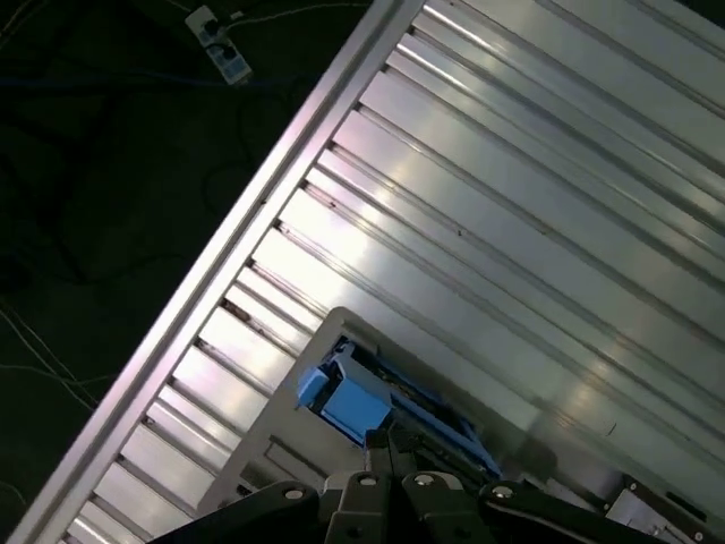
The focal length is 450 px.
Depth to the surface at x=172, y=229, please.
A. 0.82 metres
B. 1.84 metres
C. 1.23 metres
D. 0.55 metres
C
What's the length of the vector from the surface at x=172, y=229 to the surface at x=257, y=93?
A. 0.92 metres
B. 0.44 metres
B
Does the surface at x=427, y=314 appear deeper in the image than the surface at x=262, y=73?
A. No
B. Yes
A
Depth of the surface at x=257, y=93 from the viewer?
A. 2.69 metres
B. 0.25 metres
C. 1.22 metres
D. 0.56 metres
C
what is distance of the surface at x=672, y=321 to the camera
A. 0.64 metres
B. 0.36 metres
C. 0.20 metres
B
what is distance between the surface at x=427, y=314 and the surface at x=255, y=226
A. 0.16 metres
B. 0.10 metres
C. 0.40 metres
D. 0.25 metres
A
